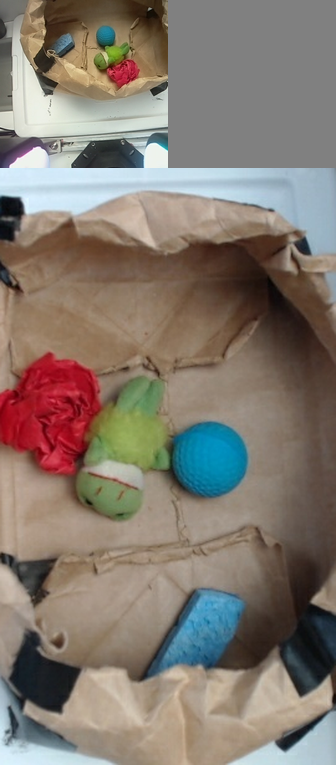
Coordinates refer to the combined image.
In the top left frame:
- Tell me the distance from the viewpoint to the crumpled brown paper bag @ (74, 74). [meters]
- roughly 0.170 meters
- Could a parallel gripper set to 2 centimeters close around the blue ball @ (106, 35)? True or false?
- false
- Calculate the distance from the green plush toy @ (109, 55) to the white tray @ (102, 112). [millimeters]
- roughly 119 millimeters
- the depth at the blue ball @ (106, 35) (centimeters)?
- roughly 26.5 centimeters
